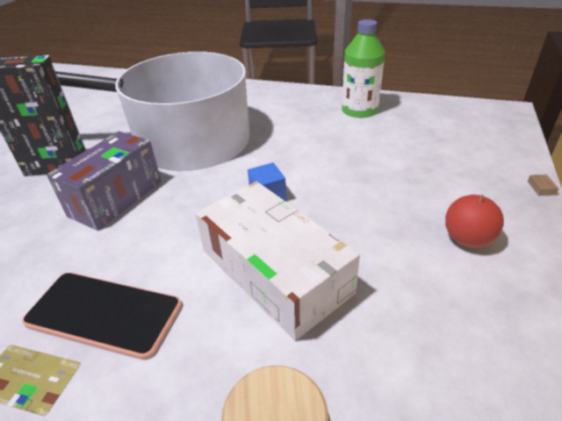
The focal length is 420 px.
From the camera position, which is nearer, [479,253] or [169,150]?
[479,253]

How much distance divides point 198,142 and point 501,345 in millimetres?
467

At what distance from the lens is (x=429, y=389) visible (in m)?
0.384

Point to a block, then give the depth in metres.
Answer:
[543,185], 0.582 metres

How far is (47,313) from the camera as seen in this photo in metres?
0.454

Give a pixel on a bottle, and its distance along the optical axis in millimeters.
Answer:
[363,73], 718 millimeters

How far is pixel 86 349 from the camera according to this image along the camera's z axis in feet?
1.406

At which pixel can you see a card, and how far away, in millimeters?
(33, 379), 405 millimeters

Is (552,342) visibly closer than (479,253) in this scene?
Yes

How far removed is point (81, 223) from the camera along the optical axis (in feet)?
1.889

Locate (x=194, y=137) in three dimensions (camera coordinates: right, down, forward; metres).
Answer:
(-0.128, -0.108, 0.627)

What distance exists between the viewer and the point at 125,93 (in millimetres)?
682

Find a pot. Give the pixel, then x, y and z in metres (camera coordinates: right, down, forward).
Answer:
[185,124], at (-0.137, -0.124, 0.610)

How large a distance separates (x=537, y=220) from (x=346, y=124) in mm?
344

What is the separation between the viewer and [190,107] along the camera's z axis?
0.595 meters

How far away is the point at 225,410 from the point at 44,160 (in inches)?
22.18

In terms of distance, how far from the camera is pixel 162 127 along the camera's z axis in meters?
0.614

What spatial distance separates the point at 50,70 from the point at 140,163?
179mm

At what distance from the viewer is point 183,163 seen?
0.654 metres

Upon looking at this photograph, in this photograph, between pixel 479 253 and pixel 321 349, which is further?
pixel 479 253

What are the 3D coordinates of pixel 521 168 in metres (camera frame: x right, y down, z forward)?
(0.360, -0.063, 0.635)
